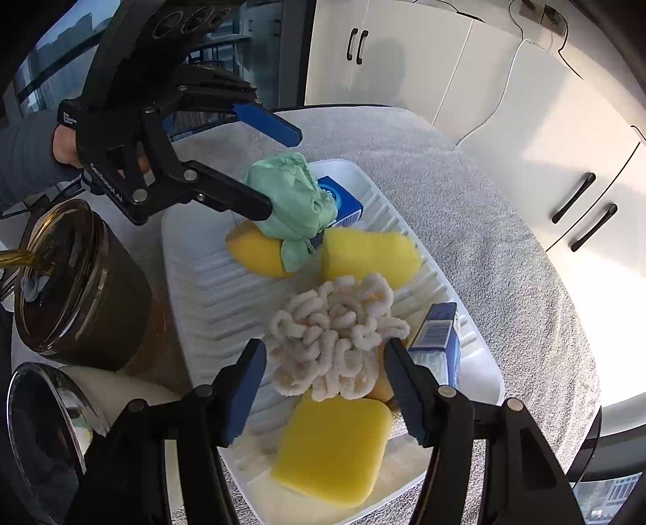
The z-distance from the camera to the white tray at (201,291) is 18.2 centimetres.
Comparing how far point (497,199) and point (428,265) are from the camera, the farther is point (497,199).
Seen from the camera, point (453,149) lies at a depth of 35.5 centimetres.
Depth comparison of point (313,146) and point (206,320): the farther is point (313,146).
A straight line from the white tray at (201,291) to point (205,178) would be 10.5 centimetres long.
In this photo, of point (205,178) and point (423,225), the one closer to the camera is point (205,178).
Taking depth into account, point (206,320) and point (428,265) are 17.8 centimetres apart.
